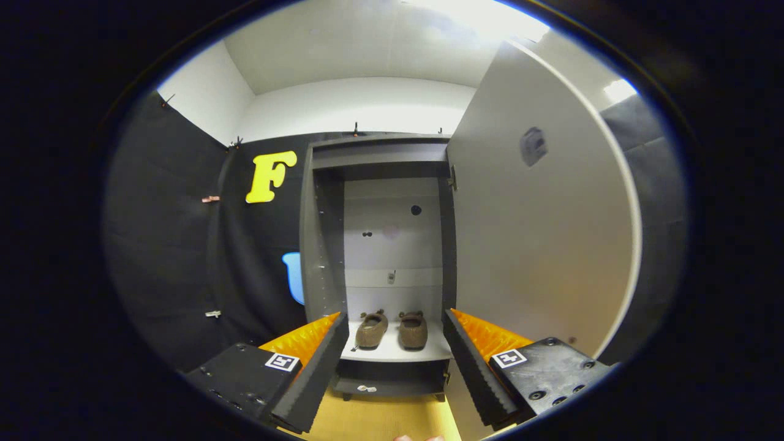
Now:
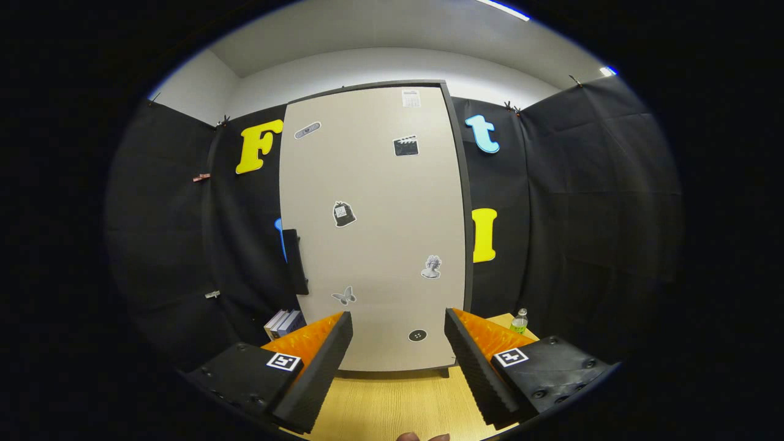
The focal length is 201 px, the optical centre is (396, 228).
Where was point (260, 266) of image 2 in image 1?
[263, 294]
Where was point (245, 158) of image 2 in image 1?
[256, 188]
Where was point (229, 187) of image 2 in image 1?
[238, 214]
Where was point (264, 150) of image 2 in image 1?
[276, 183]
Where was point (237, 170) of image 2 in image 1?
[248, 199]
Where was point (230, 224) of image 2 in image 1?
[237, 250]
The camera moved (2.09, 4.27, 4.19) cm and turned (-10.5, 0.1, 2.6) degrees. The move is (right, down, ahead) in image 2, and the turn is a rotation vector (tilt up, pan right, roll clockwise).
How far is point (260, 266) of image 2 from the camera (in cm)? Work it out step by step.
In image 1: (263, 294)
Lens distortion: too large to triangulate
Depth ≈ 78.2 cm
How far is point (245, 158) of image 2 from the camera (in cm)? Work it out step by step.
In image 1: (256, 188)
Lens distortion: too large to triangulate
Depth ≈ 74.6 cm
